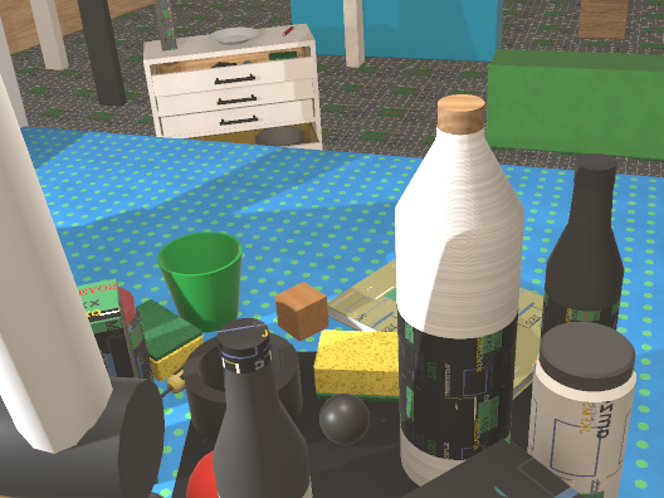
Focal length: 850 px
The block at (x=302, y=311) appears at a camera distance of 33.2 inches.
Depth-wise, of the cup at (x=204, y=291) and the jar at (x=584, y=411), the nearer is the jar.
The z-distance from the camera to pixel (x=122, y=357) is 24.9 inches.
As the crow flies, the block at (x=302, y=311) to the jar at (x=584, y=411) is 13.5 inches.
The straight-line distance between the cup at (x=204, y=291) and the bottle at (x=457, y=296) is 13.5 inches.
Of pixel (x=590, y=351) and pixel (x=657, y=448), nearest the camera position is pixel (x=590, y=351).
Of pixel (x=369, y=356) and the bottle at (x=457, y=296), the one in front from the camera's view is the bottle at (x=457, y=296).
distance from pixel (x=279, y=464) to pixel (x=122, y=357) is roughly 7.2 inches
